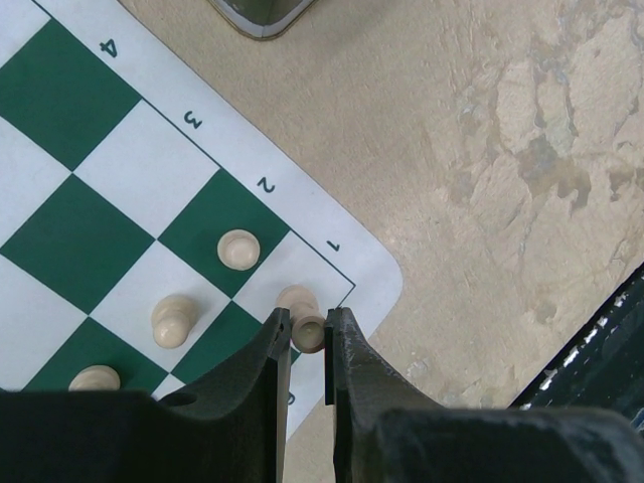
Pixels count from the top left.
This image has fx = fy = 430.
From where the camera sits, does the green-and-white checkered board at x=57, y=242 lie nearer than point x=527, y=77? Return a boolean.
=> true
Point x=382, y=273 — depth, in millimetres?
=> approximately 191 mm
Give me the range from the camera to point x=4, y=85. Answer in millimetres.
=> approximately 151 mm
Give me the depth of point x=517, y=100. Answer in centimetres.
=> approximately 20.5 cm
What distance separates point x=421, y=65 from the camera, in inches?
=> approximately 7.5 in
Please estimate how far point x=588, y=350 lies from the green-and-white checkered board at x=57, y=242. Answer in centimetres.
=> approximately 25.0 cm
